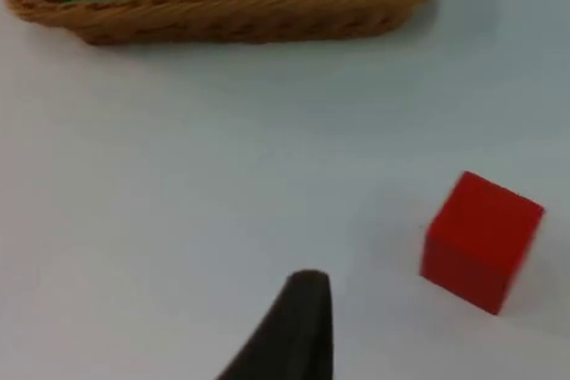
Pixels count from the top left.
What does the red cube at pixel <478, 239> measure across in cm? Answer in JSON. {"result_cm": 4.8}
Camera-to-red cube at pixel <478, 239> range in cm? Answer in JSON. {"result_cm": 37.7}
